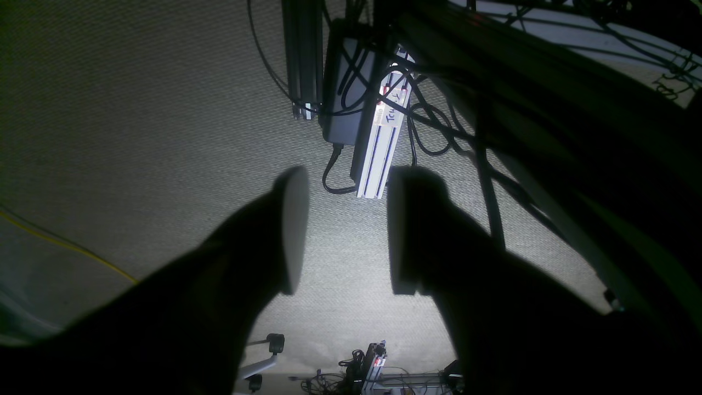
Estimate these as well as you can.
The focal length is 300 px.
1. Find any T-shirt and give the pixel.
The camera can't see the T-shirt from here.
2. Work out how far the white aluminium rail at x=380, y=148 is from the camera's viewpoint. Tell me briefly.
Close to 0.651 meters.
